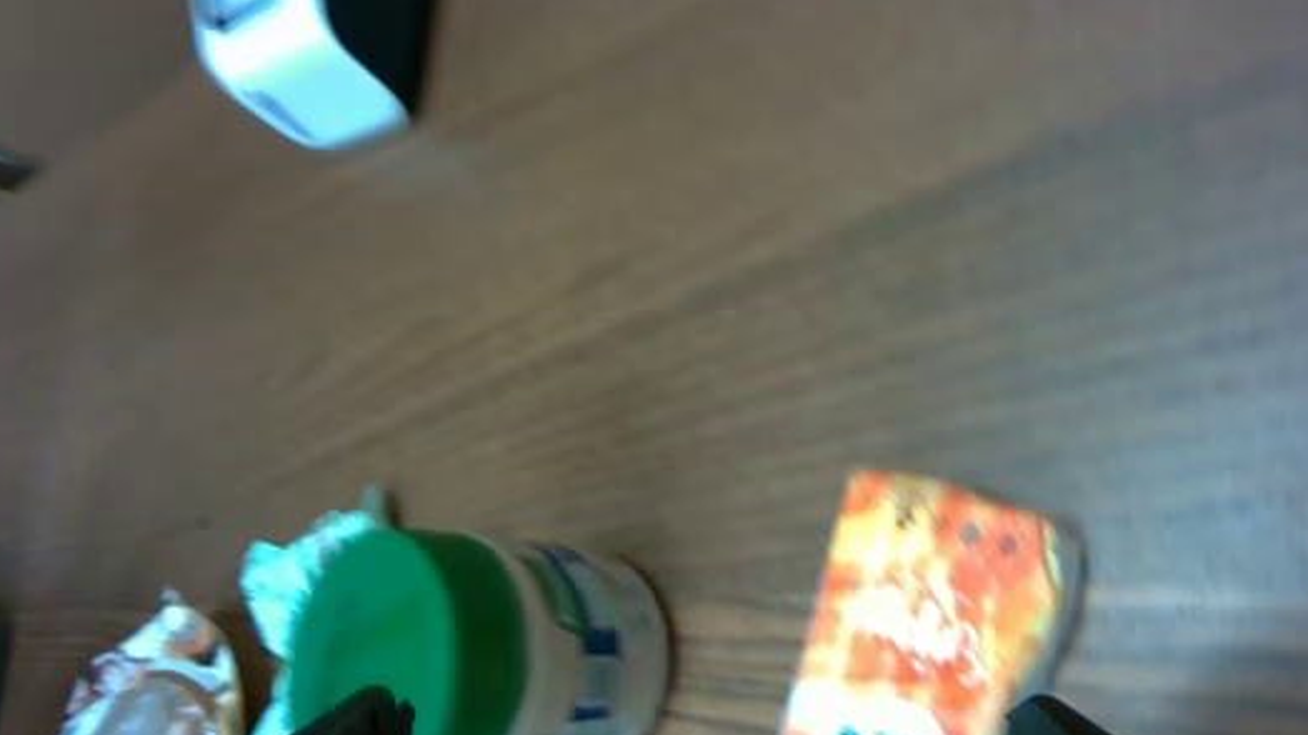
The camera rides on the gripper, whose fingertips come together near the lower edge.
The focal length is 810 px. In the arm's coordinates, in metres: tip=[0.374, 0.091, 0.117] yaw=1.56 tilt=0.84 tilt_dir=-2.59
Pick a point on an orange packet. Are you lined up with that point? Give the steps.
Orange packet: pixel (921, 653)
Going straight down, the gripper lands at: (957, 695)
Error right in the picture ≈ -0.008 m
Error up in the picture ≈ 0.008 m
Picture right, in the arm's axes = (cos(yaw), sin(yaw)) = (cos(1.56), sin(1.56)) = (0.011, 1.000)
Picture up, in the arm's axes = (-sin(yaw), cos(yaw)) = (-1.000, 0.011)
Move = error right · picture right + error up · picture up = -0.008 · (0.011, 1.000) + 0.008 · (-1.000, 0.011) = (-0.008, -0.008) m
Target = tip + move = (0.374, 0.091) + (-0.008, -0.008) = (0.366, 0.083) m
Length of the move = √((-0.008)² + (-0.008)²) = 0.011 m
Lined up (within 0.02 m)? 0.011 < 0.02, so yes
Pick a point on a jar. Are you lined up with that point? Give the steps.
Jar: pixel (476, 666)
Going straight down, the gripper lands at: (957, 695)
Error right in the picture ≈ -0.094 m
Error up in the picture ≈ 0.005 m
Picture right, in the arm's axes = (cos(yaw), sin(yaw)) = (cos(1.56), sin(1.56)) = (0.011, 1.000)
Picture up, in the arm's axes = (-sin(yaw), cos(yaw)) = (-1.000, 0.011)
Move = error right · picture right + error up · picture up = -0.094 · (0.011, 1.000) + 0.005 · (-1.000, 0.011) = (-0.006, -0.094) m
Target = tip + move = (0.374, 0.091) + (-0.006, -0.094) = (0.368, -0.003) m
Length of the move = √((-0.006)² + (-0.094)²) = 0.094 m
Lined up (within 0.02 m)? 0.094 ≥ 0.02, so no
